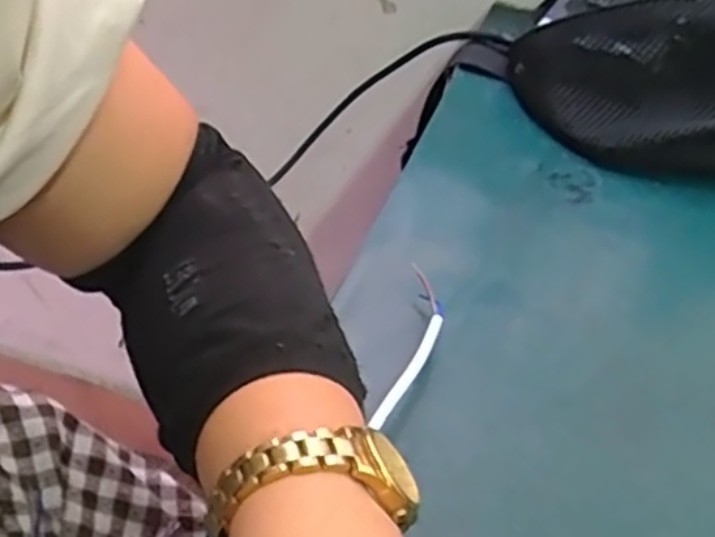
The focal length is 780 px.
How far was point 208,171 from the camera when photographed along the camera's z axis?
12.59 inches

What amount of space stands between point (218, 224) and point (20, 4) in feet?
0.325

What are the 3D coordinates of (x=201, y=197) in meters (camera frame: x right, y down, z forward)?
(-0.059, -0.026, 0.308)

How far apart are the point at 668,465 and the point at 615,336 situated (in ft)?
0.245

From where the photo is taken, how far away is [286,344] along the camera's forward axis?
9.63 inches

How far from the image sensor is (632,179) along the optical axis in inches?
17.82

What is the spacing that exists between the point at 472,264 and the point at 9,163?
0.222 metres

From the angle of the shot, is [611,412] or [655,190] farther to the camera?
[655,190]

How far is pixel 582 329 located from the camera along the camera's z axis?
36.1 centimetres

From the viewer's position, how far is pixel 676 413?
0.321m

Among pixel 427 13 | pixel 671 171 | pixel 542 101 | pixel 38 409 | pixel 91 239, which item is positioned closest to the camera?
pixel 91 239

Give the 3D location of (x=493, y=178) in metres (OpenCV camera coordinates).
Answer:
(0.080, -0.051, 0.462)

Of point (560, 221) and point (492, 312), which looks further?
point (560, 221)

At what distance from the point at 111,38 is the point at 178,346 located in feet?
0.319

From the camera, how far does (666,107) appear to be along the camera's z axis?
0.463 meters

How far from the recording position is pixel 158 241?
0.967ft

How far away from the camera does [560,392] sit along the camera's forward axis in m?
0.328

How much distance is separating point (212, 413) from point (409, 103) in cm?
52.8

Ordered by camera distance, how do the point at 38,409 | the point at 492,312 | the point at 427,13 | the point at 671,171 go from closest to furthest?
the point at 492,312
the point at 38,409
the point at 671,171
the point at 427,13

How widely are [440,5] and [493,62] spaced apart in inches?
4.74

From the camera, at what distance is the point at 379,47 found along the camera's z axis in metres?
0.690

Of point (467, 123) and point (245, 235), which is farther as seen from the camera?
point (467, 123)

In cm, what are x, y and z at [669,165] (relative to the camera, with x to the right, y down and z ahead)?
(18.1, -5.9, 45.6)
